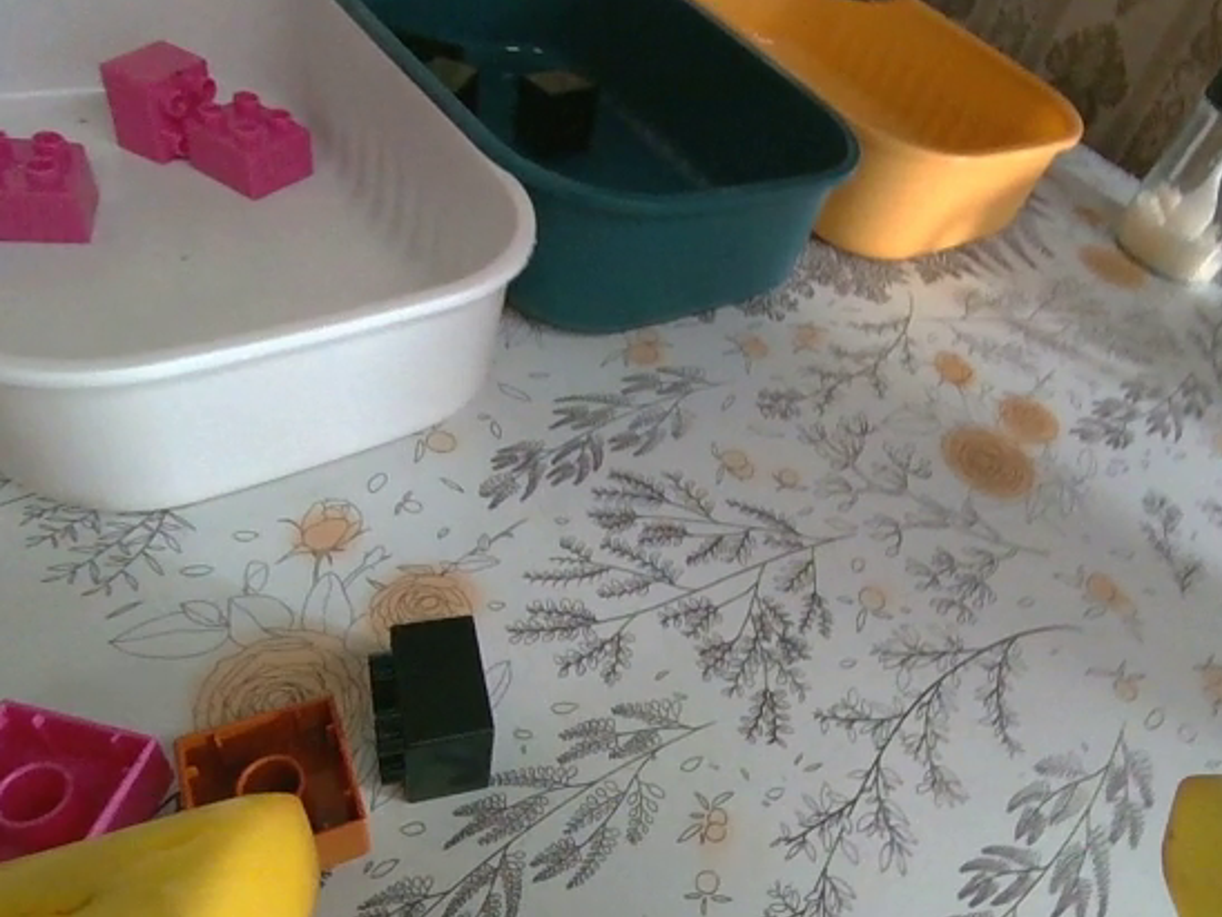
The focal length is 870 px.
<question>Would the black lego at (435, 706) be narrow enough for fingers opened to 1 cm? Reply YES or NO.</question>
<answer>NO</answer>
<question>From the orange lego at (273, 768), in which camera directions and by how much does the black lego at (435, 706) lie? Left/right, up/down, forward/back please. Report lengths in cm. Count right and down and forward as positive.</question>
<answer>(3.3, -1.2, 0.6)</answer>
